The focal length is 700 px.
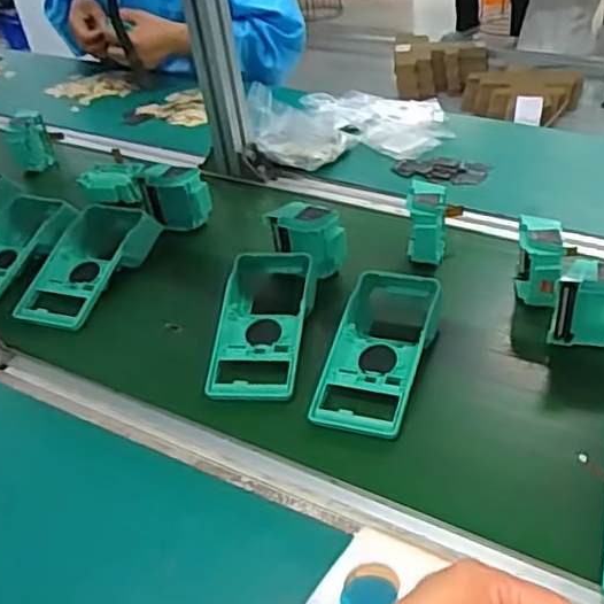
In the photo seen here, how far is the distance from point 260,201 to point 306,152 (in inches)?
5.25

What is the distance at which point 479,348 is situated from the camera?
26.86 inches

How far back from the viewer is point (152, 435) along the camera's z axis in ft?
2.039

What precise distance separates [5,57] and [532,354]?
5.258 ft

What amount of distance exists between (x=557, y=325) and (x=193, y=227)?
49.8cm

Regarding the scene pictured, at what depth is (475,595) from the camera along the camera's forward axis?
0.256m

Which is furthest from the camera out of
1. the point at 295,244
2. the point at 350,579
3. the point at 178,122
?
the point at 178,122

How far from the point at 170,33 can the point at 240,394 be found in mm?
986

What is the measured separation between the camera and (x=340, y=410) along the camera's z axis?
60.8 cm

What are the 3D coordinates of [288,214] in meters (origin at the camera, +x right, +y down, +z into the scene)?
(-0.013, -0.096, 0.795)

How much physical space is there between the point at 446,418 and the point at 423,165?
0.499 m

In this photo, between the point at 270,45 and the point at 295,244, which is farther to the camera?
the point at 270,45

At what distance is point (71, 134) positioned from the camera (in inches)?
48.55

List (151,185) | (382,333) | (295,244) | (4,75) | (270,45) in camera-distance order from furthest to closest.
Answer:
(4,75) → (270,45) → (151,185) → (295,244) → (382,333)

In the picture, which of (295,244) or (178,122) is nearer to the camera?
(295,244)

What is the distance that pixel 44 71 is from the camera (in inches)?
70.38

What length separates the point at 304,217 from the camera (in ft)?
2.581

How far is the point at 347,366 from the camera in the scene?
0.641 m

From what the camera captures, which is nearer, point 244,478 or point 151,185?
point 244,478

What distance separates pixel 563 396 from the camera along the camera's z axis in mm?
624

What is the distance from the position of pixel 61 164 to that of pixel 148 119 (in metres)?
0.181

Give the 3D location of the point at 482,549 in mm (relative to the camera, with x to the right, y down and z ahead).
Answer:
(130, 179, 482)

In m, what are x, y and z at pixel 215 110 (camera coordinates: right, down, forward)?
(-0.117, -0.263, 1.015)
